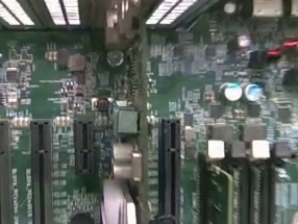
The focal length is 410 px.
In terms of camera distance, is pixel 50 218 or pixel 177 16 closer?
pixel 177 16

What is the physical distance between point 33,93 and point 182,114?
0.241 feet

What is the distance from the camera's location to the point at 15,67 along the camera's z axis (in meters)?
0.192

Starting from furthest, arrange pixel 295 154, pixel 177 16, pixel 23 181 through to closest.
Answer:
pixel 295 154 > pixel 23 181 > pixel 177 16

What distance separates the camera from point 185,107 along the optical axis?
0.672ft

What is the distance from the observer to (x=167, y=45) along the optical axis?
203 mm

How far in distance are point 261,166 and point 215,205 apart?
0.030 metres

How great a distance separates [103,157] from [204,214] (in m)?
0.057

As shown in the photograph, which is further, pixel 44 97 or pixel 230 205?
pixel 44 97

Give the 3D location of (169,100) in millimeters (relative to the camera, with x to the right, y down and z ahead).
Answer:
(9, -6, 204)

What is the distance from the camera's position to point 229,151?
19.2cm

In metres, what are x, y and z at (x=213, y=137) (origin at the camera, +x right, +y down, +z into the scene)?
(0.031, 0.013, 0.202)

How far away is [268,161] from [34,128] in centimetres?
11.2

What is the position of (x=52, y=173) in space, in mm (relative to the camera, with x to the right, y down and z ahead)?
(-47, 30, 196)

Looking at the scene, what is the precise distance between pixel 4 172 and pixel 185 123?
91mm

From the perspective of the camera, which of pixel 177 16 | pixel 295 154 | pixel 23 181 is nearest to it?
pixel 177 16

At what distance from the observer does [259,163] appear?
0.666ft

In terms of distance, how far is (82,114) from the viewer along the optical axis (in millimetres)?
198

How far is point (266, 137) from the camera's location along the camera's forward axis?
8.30 inches

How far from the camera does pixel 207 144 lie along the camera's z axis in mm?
191

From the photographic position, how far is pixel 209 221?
0.202 meters
